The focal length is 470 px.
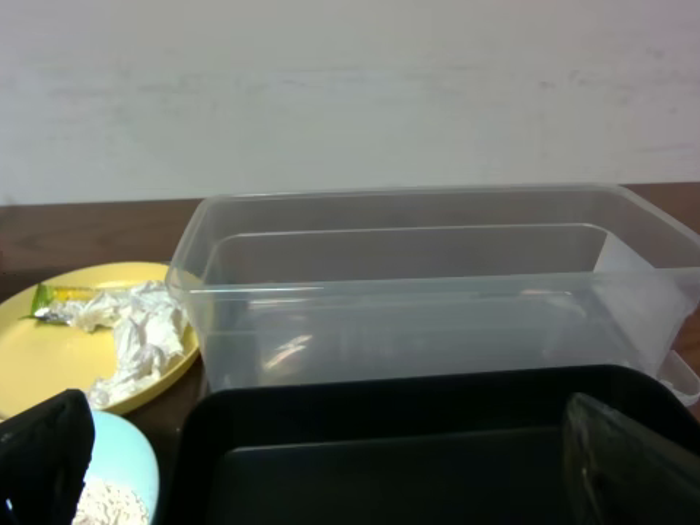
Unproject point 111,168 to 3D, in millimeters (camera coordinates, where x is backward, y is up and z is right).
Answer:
(-585, 121, -306)

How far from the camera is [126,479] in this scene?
24.7cm

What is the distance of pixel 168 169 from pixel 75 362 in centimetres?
31.9

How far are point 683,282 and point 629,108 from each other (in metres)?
0.41

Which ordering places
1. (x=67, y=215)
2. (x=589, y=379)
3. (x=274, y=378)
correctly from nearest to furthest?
(x=589, y=379) → (x=274, y=378) → (x=67, y=215)

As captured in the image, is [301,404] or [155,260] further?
[155,260]

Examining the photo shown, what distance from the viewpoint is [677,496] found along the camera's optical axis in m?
0.07

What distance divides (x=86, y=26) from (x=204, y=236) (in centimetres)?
36.3

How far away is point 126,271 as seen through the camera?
0.43 metres

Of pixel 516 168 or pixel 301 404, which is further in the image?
pixel 516 168

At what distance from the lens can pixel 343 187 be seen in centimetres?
62.1

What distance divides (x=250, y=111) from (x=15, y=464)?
1.783 ft

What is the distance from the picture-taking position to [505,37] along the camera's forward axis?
1.791 feet

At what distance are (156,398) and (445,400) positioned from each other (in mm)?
188

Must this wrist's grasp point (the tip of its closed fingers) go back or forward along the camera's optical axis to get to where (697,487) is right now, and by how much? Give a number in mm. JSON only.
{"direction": "back", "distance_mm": 30}

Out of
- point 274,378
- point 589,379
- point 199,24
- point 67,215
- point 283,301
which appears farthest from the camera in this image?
point 67,215

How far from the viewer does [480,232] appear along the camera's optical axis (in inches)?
15.31

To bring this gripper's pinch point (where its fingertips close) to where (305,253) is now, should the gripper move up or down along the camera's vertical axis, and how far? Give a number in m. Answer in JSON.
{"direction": "up", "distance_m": 0.042}

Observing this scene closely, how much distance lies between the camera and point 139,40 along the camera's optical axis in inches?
20.35

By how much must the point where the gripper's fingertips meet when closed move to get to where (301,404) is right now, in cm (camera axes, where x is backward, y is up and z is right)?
(-17.5, -4.7, -2.2)

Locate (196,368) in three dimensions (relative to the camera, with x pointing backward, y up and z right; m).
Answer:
(-0.337, -0.077, -0.112)

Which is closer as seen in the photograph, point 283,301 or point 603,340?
point 283,301

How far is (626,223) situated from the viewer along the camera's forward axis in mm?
357

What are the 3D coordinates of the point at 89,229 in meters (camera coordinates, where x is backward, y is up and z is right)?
(-0.537, 0.039, -0.307)

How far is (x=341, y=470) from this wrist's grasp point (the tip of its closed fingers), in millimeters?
191

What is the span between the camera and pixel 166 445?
278 millimetres
